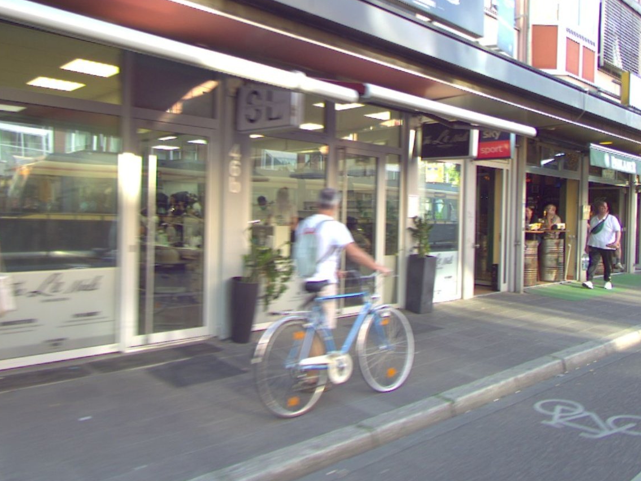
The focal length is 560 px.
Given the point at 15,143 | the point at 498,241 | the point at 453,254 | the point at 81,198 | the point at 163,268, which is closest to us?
the point at 15,143

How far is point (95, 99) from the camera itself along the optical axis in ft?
16.3

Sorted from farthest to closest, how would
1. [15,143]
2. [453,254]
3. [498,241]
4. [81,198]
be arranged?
[498,241], [453,254], [81,198], [15,143]

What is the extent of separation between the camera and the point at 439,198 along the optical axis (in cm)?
910

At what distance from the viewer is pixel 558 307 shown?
30.2 ft

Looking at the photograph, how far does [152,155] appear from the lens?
5.29m

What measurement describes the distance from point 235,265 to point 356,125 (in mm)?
5934

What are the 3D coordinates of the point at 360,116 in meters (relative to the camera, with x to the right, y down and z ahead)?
(0.70, -2.16, 10.15)

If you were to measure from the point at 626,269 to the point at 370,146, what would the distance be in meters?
10.6

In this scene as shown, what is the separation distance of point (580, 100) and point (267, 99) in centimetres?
651

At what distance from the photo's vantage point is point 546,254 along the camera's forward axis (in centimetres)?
1241

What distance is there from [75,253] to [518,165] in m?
8.45

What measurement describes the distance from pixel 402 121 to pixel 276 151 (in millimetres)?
3073

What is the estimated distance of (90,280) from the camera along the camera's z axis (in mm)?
5023

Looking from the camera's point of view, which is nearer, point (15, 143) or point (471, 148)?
point (15, 143)

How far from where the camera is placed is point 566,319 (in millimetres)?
8317

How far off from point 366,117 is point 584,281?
6072 mm

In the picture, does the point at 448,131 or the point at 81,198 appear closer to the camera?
the point at 81,198

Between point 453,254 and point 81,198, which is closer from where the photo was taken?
point 81,198

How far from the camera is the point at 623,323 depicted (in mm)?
8279

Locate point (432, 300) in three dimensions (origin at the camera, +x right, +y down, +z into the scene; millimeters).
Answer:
(1590, 831, 8351)

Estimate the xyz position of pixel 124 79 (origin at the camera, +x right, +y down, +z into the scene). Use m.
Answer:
(-1.84, -1.46, 5.07)

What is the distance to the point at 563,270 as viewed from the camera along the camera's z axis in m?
12.8
